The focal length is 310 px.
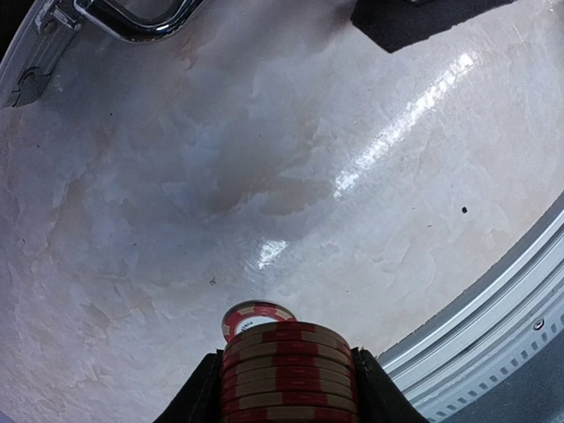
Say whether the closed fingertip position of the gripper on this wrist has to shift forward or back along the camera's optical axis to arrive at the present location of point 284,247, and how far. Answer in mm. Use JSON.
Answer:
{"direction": "forward", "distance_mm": 41}

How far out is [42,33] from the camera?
71mm

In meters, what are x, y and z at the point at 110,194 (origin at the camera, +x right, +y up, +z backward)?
(-0.076, 0.008, -0.123)

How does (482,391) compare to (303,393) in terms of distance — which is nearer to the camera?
(303,393)

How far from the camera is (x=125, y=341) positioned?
162 millimetres

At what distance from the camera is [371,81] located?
4.20 inches

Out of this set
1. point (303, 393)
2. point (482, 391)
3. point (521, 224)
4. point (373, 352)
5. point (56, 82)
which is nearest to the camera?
point (303, 393)

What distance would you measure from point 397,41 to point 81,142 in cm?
12.5

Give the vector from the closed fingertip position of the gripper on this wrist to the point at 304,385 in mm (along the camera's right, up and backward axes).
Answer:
(4, 12, 31)

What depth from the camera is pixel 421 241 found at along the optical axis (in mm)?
136

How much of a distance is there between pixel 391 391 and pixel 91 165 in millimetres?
138

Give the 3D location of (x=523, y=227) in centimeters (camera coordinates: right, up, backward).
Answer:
(13.2, -0.9, -13.5)

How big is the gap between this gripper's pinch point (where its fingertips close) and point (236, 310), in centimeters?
5.8

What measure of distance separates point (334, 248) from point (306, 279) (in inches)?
0.82

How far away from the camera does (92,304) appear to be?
14.9cm

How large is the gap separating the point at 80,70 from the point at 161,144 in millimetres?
49

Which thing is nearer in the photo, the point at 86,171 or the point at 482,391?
the point at 86,171

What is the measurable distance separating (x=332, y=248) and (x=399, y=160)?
4.8cm

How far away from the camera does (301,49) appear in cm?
10.2

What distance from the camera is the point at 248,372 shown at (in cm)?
6.8

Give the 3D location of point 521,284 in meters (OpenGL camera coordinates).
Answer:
(0.148, -0.045, -0.150)

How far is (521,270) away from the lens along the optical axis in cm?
14.6

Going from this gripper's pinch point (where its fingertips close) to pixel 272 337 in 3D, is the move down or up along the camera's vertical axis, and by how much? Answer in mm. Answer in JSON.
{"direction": "up", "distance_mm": 19}

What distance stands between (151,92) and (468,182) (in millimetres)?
140

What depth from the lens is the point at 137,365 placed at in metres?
0.17

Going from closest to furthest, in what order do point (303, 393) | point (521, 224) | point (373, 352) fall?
1. point (303, 393)
2. point (521, 224)
3. point (373, 352)

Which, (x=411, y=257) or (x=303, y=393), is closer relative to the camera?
(x=303, y=393)
